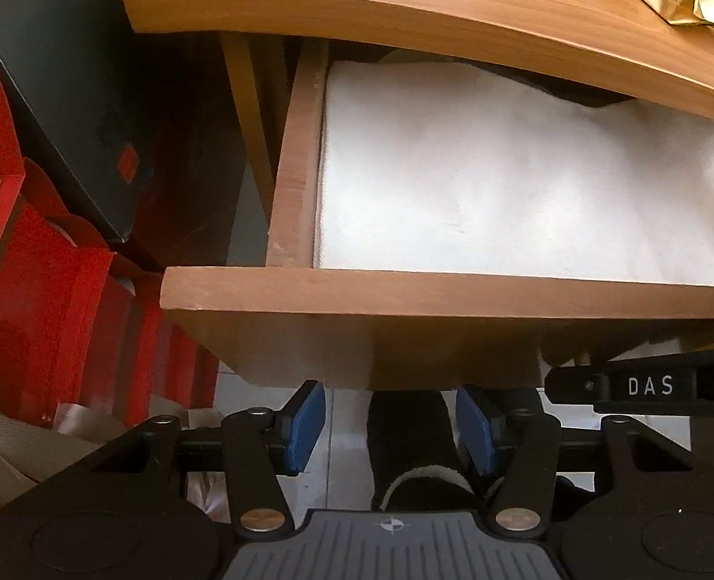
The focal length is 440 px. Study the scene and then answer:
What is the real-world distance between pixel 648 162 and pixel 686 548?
329mm

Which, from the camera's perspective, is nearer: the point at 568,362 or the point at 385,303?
the point at 385,303

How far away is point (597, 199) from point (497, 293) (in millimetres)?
224

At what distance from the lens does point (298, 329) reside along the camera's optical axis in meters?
0.13

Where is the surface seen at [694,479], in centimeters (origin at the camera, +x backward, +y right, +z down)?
(-5.5, 6.1, 3.5)

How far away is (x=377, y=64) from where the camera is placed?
0.27 meters

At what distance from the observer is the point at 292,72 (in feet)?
0.81

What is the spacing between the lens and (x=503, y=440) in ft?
0.30

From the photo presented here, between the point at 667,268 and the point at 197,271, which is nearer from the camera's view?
the point at 197,271

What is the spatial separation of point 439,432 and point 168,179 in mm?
380

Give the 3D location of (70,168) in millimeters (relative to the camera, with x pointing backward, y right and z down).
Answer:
(-181, -149, -63)

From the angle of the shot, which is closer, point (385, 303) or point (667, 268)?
point (385, 303)

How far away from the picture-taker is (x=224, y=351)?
0.15 metres

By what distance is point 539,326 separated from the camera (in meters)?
0.12

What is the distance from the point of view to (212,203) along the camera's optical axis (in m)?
0.50

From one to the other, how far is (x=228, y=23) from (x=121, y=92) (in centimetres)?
10.8

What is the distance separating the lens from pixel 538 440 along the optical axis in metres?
0.08

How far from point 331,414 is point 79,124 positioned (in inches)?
16.90

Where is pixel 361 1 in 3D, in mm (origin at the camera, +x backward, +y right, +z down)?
(-136, 0, -108)

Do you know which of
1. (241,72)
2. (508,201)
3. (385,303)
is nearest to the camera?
(385,303)

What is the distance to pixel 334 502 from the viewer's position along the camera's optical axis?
486 mm

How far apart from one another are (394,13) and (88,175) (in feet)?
0.58

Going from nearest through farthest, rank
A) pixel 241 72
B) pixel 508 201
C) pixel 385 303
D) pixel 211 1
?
pixel 385 303 → pixel 211 1 → pixel 241 72 → pixel 508 201
